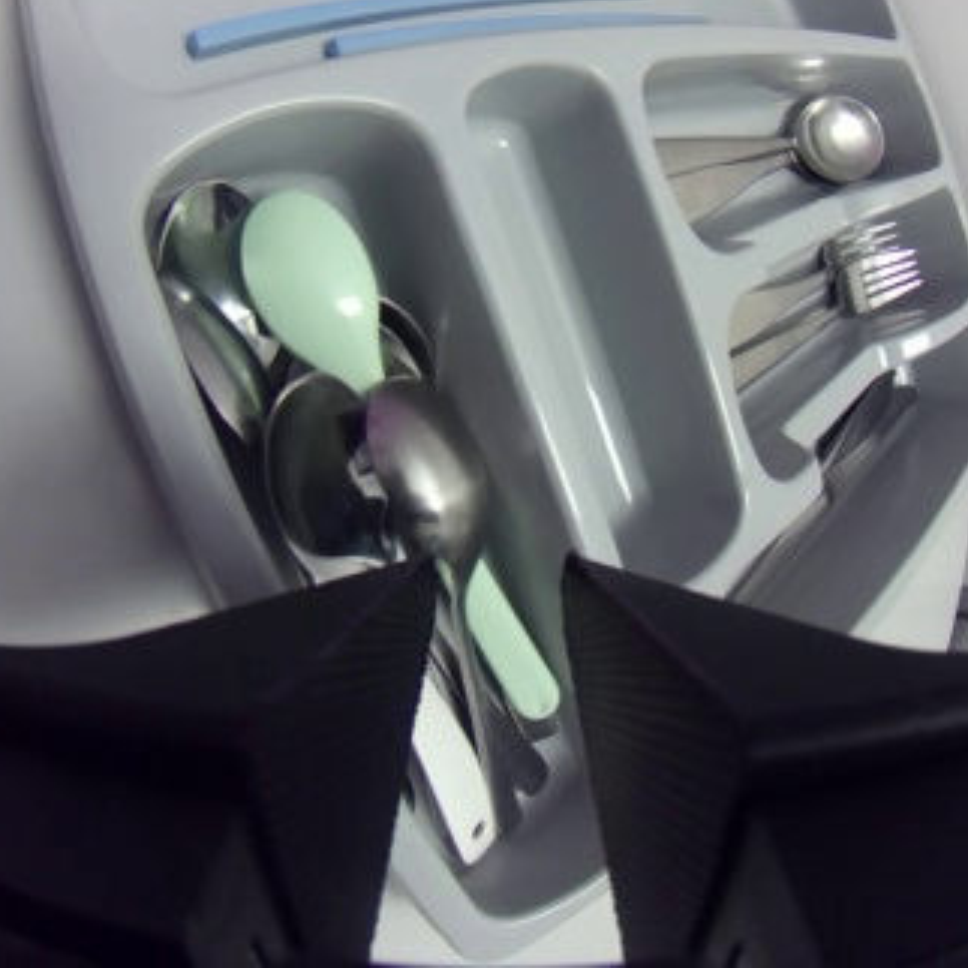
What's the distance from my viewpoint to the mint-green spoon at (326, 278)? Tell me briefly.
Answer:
The z-distance from the camera to the mint-green spoon at (326, 278) is 130 mm.
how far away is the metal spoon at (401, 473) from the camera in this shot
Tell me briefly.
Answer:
The camera sees the metal spoon at (401, 473) at a depth of 132 mm.
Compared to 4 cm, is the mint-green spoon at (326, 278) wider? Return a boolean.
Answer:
false
